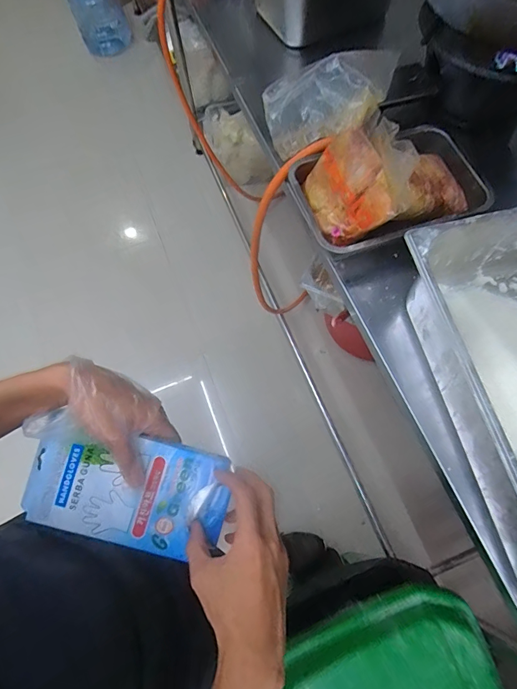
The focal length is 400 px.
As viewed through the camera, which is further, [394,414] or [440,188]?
[394,414]

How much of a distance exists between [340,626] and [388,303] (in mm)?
534

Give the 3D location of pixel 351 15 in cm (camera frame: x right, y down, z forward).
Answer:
(25.0, -87.8, 105.5)

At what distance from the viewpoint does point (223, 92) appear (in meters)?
1.902

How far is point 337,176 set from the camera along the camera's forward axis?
0.635 metres

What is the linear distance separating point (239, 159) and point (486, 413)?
1639 mm

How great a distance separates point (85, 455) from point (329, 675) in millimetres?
520

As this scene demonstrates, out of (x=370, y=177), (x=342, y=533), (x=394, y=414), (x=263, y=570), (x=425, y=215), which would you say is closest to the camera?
(x=263, y=570)

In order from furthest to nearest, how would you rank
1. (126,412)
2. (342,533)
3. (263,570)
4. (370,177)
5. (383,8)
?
(342,533) > (383,8) > (370,177) > (126,412) > (263,570)

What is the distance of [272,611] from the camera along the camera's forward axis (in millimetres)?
353

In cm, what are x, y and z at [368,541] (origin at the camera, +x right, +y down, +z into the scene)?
(36.1, 64.7, 129.5)

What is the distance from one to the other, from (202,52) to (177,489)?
1.933 meters

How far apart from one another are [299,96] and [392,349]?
447mm

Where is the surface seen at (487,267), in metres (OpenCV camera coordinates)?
(0.387, -0.131, 0.667)

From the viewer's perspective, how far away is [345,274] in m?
0.755

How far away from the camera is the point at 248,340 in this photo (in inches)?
93.58

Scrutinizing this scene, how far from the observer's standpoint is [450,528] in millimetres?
1380

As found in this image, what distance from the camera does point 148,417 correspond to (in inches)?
16.28

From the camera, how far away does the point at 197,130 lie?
6.973 ft

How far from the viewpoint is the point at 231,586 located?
353mm

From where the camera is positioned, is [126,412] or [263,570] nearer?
[263,570]

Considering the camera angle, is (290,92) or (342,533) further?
(342,533)

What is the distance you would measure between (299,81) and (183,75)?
1.690 metres
